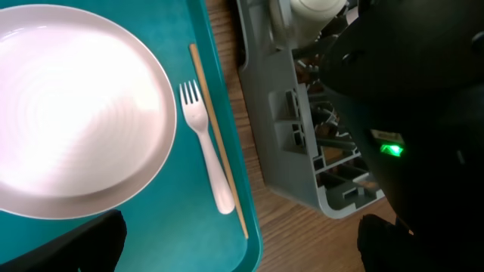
### From the camera's view, to sweep the wooden stick near (193, 50) away from the gripper, do you sweep to the left?
(1) yes
(2) no
1

### Sorting by position in the frame with the lowest in the image listed first, which of the wooden stick near (193, 50) or the white plastic fork near (195, 114) comes first?
(1) the white plastic fork
(2) the wooden stick
1

### From the camera's view, which way would the white plastic fork near (195, 114) have to be slid to move it toward the gripper, right or left?
(1) right
(2) left
1

